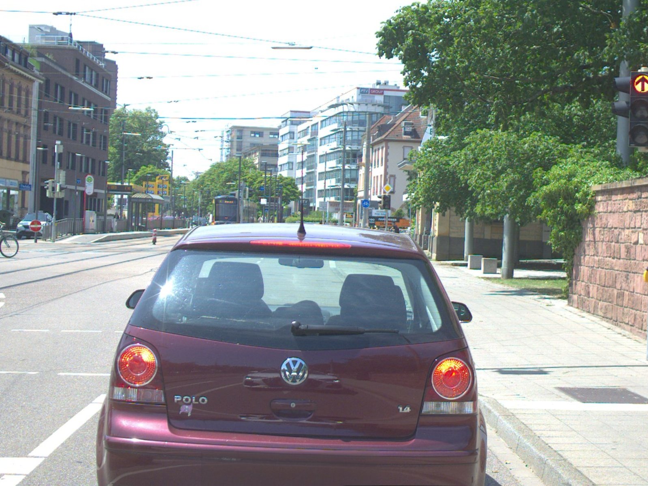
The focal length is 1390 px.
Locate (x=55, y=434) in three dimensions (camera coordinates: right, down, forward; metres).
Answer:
(-1.80, 1.28, 9.33)

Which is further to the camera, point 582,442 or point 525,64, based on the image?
point 525,64

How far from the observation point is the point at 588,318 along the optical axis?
21.0 m

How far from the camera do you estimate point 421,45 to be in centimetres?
2818

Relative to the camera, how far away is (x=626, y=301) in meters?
20.1

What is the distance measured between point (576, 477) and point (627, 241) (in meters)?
12.8

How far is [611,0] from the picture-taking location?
2566 centimetres

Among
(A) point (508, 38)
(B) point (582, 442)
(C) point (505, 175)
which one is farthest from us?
(C) point (505, 175)

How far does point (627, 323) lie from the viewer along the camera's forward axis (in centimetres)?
1999

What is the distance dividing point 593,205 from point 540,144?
1691 centimetres

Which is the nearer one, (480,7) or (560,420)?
(560,420)

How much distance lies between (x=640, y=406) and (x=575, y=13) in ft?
47.6

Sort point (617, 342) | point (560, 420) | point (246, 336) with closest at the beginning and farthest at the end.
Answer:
point (246, 336) → point (560, 420) → point (617, 342)

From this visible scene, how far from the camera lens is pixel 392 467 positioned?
5.38 meters

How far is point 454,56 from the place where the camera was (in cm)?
2627

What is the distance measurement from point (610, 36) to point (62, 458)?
813 inches

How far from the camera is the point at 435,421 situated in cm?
550

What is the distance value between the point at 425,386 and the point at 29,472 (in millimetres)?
3314

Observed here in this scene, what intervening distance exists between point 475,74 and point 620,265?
6820 mm

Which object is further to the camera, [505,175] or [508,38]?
[505,175]

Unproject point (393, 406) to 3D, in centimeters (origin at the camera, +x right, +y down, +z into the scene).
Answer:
(27, 63, 544)

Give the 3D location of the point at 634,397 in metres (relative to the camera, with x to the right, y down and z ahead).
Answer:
(2.69, 1.33, 12.00)

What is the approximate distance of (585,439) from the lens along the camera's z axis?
30.7 ft
